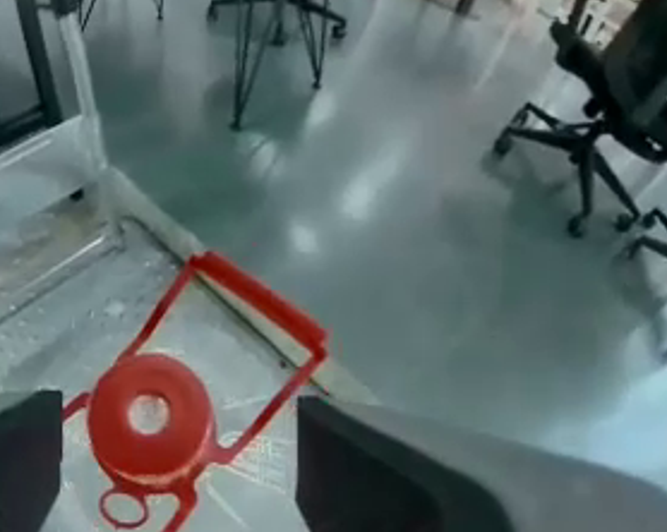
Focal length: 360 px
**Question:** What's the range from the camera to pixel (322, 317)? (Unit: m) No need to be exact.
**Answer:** Close to 0.71 meters.

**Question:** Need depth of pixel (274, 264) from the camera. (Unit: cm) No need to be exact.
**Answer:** I'd estimate 73 centimeters.

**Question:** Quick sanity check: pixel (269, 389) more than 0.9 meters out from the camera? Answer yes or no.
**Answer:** No

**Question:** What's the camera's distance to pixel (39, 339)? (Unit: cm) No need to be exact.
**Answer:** I'd estimate 54 centimeters.

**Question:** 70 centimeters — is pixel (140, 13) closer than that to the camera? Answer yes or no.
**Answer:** No

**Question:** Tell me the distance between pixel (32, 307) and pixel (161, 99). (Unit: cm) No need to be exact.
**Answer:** I'd say 67 centimeters.

